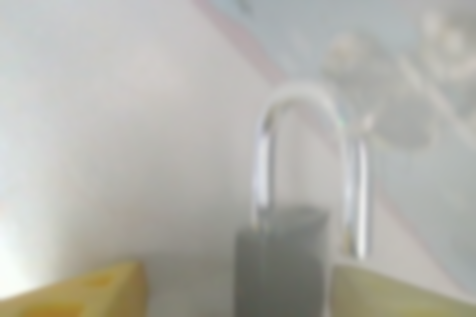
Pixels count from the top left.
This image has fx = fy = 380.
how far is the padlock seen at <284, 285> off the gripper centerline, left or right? 0.010m right
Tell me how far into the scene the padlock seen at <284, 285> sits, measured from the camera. 0.085m
